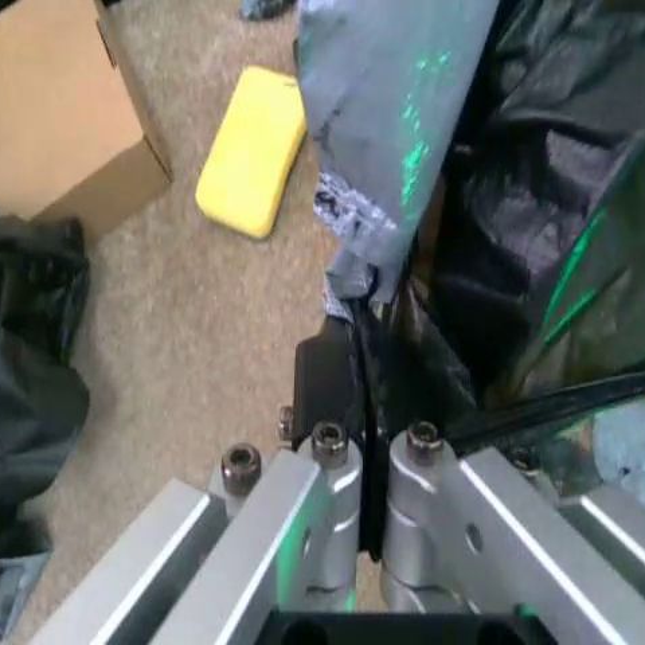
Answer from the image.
Query: What's the camera depth reading for the yellow sponge at x=254, y=148 (m)?
Result: 0.372 m
Query: the yellow sponge at x=254, y=148, width
Give it in m.
Result: 0.071 m
Query: What distance is the cardboard box from the camera at (m)?
Result: 0.371 m
